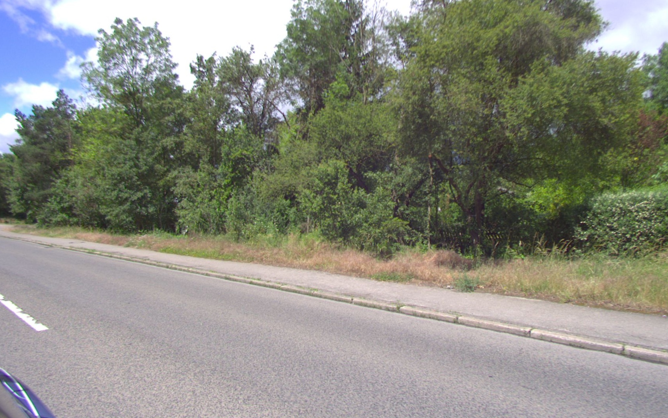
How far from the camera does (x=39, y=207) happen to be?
36909 mm

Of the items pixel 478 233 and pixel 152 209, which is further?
pixel 152 209

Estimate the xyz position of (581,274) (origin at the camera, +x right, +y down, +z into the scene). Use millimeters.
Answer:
(4910, 1264, 7738)

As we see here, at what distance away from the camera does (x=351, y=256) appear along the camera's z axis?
33.8ft

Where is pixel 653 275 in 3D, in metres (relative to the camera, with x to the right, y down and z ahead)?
(5.37, 1.09, 6.54)

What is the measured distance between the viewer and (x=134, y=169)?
23.7 meters

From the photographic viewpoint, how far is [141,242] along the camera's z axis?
59.5 feet

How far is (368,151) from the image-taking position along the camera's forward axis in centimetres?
1673

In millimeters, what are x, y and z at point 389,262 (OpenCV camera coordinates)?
(1337, 1248, 9469)

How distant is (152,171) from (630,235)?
23616 mm

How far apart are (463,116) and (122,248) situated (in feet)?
54.4

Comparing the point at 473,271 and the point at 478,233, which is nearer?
the point at 473,271

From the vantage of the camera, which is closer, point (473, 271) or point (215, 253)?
point (473, 271)

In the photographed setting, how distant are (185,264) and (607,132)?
41.0ft

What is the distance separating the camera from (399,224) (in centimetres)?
1269

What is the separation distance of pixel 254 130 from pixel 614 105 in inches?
737

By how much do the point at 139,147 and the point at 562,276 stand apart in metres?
23.8

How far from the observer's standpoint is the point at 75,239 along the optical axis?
2472 cm

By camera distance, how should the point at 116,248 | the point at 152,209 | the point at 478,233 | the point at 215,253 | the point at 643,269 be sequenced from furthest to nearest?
the point at 152,209 > the point at 116,248 > the point at 478,233 > the point at 215,253 > the point at 643,269

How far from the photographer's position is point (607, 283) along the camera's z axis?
21.9 feet

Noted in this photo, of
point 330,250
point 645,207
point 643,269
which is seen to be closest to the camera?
point 643,269

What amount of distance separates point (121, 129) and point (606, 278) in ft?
91.6

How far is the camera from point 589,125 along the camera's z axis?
9.50 metres
